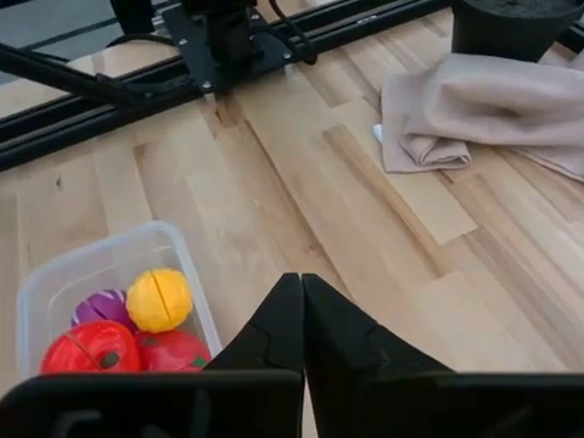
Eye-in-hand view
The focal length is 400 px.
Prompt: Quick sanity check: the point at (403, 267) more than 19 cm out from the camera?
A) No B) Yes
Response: B

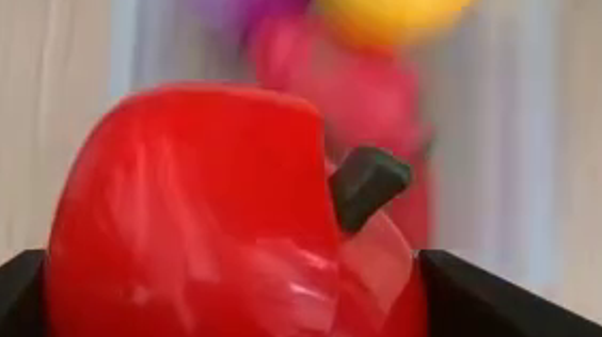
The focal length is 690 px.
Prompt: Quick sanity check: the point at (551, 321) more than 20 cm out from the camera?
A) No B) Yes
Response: A

